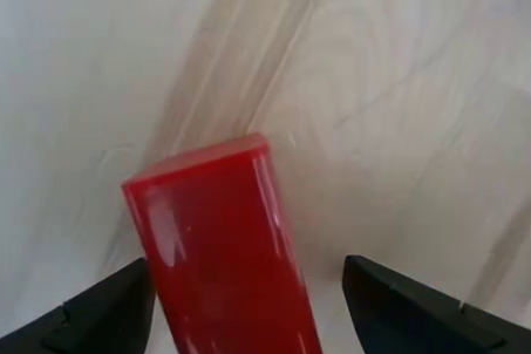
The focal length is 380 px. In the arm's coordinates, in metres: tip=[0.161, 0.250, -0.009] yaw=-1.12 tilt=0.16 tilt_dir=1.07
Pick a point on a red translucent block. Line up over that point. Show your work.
Red translucent block: pixel (203, 198)
Spot straight below the gripper: (256, 273)
Gap right in the picture: about -0.010 m
Gap up in the picture: about 0.028 m
Picture right, in the arm's axes = (cos(yaw), sin(yaw)) = (cos(-1.12), sin(-1.12)) = (0.436, -0.900)
Picture up, in the arm's axes = (-sin(yaw), cos(yaw)) = (0.900, 0.436)
Move = gap right * picture right + gap up * picture up = -0.010 * (0.436, -0.900) + 0.028 * (0.900, 0.436) = (0.021, 0.021) m
New position = tip + move = (0.161, 0.250) + (0.021, 0.021) = (0.182, 0.271) m
Length of the move = sqrt(0.021^2 + 0.021^2) = 0.030 m
Lined up before the move (within 0.02 m)? 0.030 >= 0.02, so no
